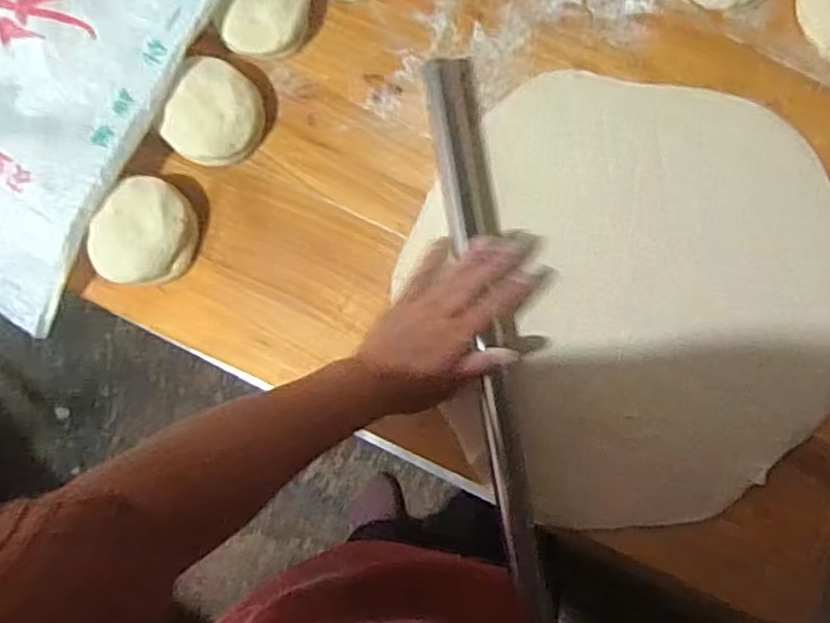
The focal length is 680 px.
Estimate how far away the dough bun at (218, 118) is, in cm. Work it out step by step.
Endpoints: (238, 68), (189, 161)
Actual size ≈ 9.8 cm
Size in the image = √((238 − 189)² + (161 − 68)²) = 105 px
Distance = focal length × actual size ÷ size in the image = 680 × 9.8 ÷ 105 = 63.5 cm
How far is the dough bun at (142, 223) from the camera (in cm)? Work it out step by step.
Endpoints: (87, 232), (200, 232)
Actual size ≈ 10.4 cm
Size in the image = 200 − 87 = 113 px
Distance = focal length × actual size ÷ size in the image = 680 × 10.4 ÷ 113 = 62.6 cm
